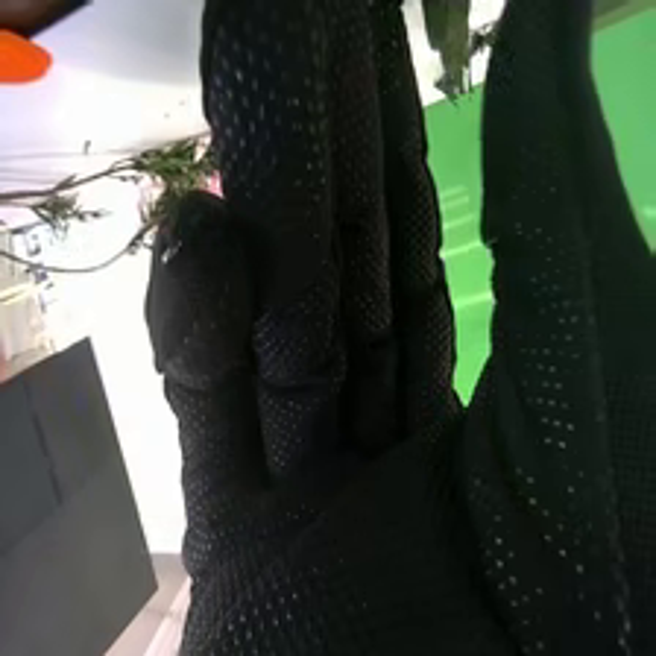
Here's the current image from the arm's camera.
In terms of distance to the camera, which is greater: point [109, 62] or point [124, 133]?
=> point [124, 133]
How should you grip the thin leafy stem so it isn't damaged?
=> Gently, with light pressure
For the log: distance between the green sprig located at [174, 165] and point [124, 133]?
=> around 0.037 meters
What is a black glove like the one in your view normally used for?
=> Covering and protecting a hand
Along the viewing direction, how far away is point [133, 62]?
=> around 0.085 meters
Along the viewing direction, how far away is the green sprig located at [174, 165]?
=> around 0.156 meters
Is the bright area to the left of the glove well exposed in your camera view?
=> No, it's overexposed
